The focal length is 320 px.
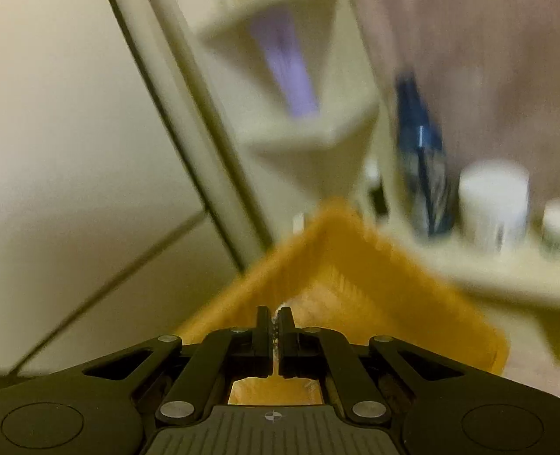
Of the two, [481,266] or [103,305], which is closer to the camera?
[481,266]

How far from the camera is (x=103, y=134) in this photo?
0.434 m

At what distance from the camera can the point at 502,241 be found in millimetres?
221

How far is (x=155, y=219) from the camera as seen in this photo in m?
0.515

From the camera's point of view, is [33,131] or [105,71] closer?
[33,131]

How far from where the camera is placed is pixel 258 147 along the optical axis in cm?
35.3

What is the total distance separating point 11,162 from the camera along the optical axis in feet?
1.123

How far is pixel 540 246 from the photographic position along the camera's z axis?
0.214m

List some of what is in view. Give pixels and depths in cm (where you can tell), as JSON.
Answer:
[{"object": "chain", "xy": [274, 332]}, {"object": "tray", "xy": [383, 292], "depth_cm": 28.0}]

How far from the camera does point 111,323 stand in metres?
0.475

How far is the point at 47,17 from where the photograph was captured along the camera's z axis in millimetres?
326

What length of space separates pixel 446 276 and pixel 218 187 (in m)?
0.386

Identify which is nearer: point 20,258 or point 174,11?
point 174,11

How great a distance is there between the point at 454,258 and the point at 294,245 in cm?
14.0

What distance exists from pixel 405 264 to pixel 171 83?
414mm

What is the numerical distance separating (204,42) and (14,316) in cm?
46.5

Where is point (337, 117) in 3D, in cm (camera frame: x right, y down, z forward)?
(4.8, -9.2, 26.3)

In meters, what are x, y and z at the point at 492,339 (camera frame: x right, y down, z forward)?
(0.182, 0.093, 0.224)
